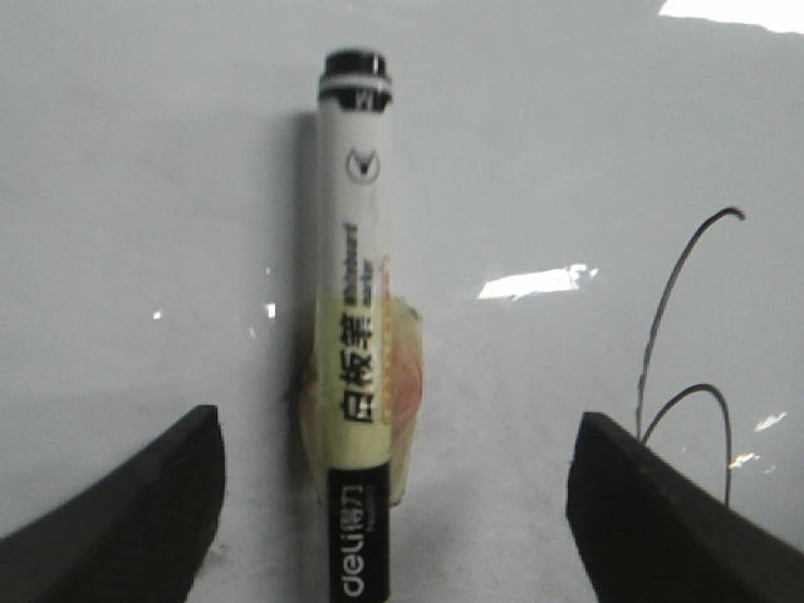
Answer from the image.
Prompt: What's the remaining forward stroke to the marker at column 353, row 313 (mm)?
Response: 10

Prompt: State the up/down offset of the marker at column 353, row 313 from the gripper's pointing line in the end effector's frame. Answer in mm. Use signs: + is up.
Response: 24

